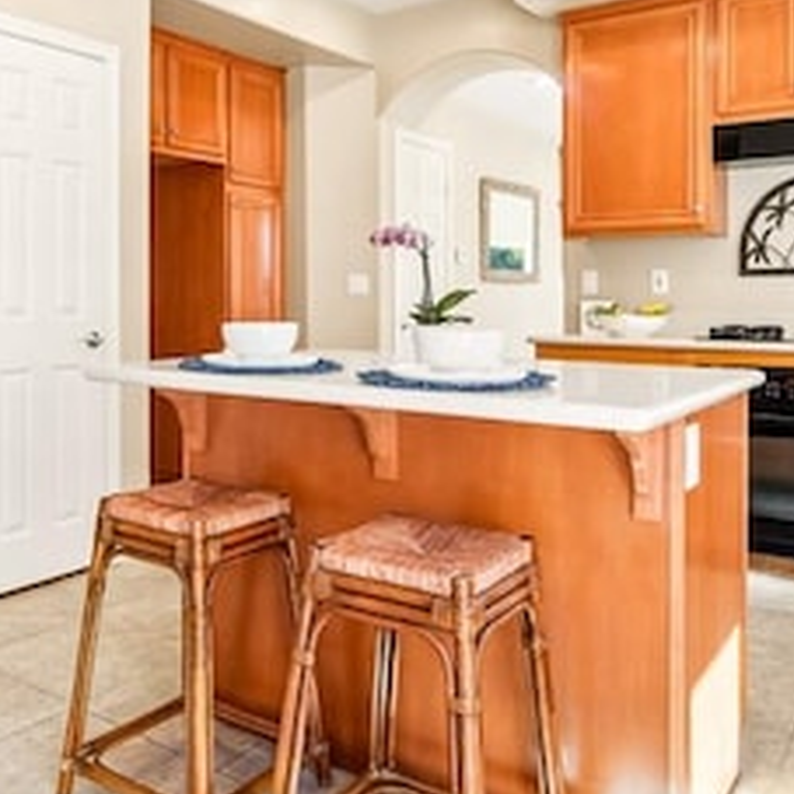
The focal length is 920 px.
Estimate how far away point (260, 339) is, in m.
2.170
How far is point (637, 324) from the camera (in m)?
4.113
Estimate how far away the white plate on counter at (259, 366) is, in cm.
214.5
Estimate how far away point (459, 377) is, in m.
1.796
